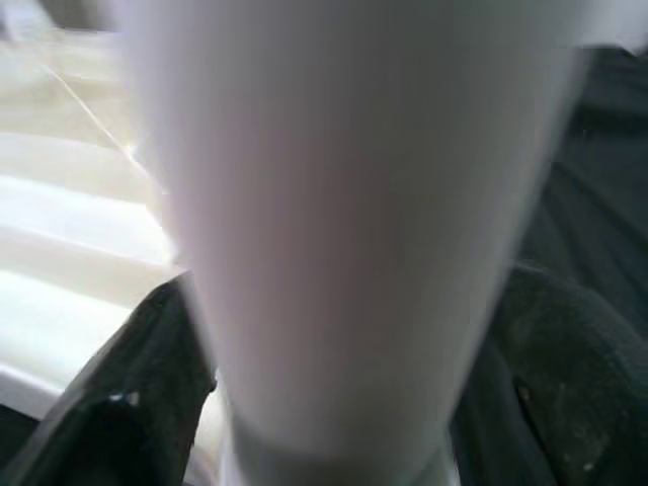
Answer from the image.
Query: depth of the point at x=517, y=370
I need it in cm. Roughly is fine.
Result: 7 centimetres
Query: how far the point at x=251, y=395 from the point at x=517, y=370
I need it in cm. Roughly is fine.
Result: 5 centimetres
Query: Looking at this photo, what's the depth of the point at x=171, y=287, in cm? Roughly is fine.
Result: 7 centimetres
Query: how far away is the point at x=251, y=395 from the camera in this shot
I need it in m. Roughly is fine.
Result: 0.06 metres
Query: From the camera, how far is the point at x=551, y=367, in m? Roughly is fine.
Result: 0.07 metres
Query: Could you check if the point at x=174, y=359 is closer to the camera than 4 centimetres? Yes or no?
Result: no
